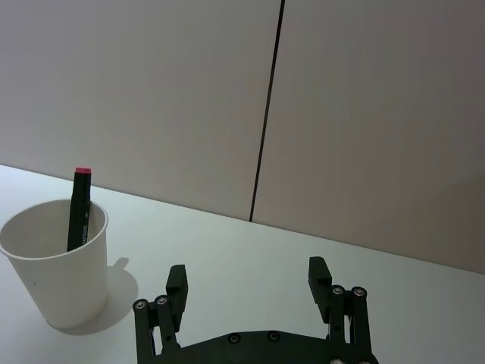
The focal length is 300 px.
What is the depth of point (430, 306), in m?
0.398
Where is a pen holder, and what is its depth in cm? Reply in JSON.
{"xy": [57, 275], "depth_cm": 25.6}
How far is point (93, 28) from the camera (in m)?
0.408
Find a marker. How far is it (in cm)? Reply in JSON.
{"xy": [79, 207], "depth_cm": 30.2}
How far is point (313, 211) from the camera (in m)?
0.466
